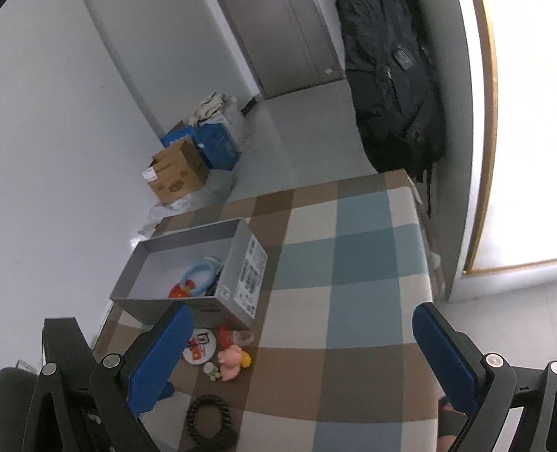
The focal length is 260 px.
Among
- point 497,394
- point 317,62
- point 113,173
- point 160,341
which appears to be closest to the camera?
point 497,394

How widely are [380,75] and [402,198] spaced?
0.701 ft

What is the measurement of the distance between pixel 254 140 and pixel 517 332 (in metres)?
1.730

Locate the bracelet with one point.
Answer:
(208, 410)

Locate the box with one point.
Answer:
[229, 267]

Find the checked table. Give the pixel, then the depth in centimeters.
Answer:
(352, 255), 25.1 centimeters

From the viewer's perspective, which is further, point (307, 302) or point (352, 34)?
point (352, 34)

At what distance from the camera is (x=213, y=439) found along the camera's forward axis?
15.8 cm

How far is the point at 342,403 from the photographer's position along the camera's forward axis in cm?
15.5

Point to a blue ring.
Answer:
(200, 272)

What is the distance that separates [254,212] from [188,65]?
175.8cm

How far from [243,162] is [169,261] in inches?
49.26

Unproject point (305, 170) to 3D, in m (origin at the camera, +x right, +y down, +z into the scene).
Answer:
(0.125, -0.256, 1.198)

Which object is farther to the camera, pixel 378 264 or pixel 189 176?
pixel 189 176

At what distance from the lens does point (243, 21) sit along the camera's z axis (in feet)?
6.110

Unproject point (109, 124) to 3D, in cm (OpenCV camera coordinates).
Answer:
(-83.4, -48.9, 101.5)

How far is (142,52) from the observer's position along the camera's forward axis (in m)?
1.178

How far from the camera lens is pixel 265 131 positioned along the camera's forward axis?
177.2 centimetres

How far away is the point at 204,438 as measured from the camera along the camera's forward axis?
16.7cm

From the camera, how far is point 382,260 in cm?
23.0

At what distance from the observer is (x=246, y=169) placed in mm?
1445

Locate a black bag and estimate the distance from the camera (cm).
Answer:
[390, 73], 32.3 cm
